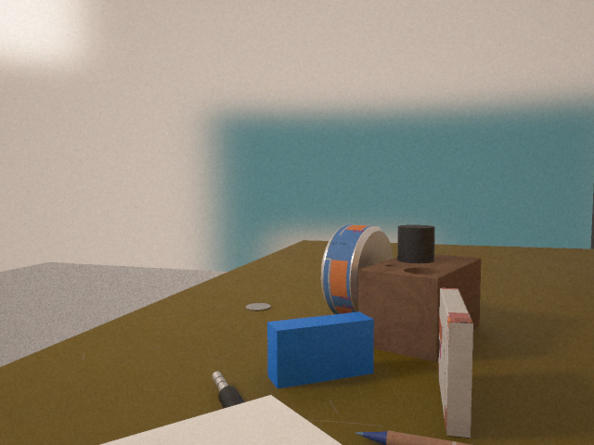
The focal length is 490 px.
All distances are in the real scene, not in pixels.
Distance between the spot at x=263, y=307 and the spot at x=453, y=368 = 27 centimetres
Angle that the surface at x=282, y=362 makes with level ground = 90°
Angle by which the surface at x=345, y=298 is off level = 68°
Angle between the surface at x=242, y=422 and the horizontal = 0°
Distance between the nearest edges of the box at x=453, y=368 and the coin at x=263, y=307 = 20 centimetres
